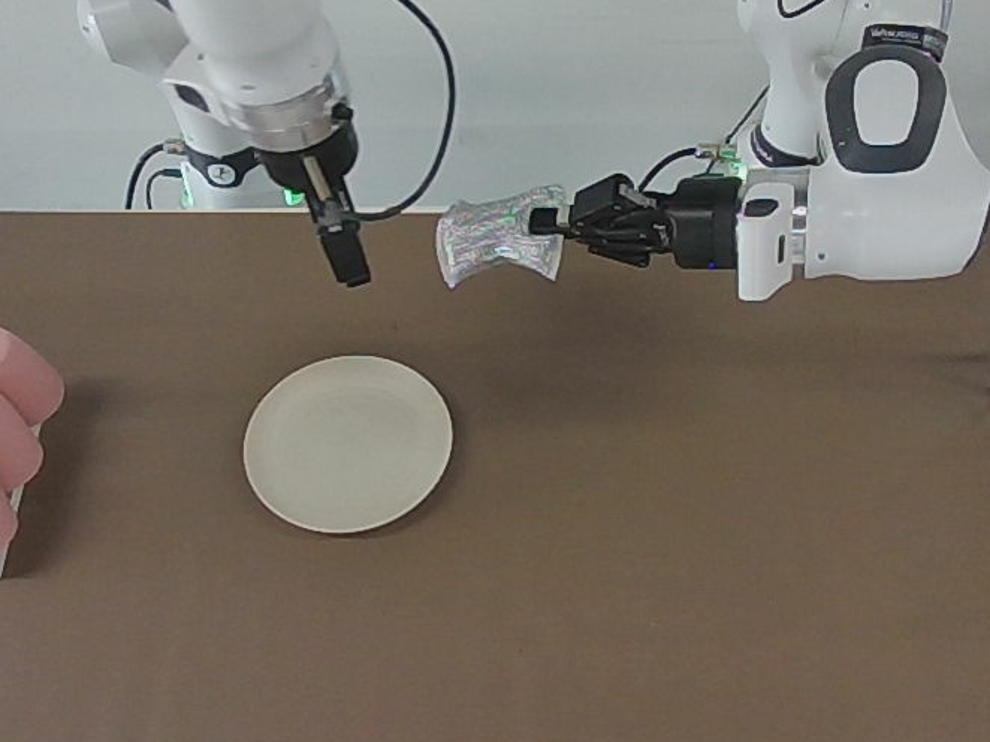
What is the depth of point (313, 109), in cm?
60.3
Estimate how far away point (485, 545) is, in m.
0.962
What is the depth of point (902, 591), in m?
0.938
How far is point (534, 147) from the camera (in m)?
1.950
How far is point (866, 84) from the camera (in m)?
0.681
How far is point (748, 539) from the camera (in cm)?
96.9
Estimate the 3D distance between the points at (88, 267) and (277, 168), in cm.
63.7
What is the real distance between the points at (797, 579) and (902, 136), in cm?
47.2
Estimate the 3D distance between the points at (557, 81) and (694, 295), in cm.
83.3
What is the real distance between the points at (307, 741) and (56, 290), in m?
0.664
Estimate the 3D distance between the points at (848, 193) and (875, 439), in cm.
44.5
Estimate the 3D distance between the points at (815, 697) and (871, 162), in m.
0.504
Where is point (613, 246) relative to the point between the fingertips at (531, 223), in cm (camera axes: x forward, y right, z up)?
-2.2, 7.0, -2.3
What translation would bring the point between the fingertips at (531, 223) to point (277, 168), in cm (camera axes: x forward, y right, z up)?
-14.2, -18.5, 1.4
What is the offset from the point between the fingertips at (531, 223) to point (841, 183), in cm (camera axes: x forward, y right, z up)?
-11.6, 22.9, 0.9
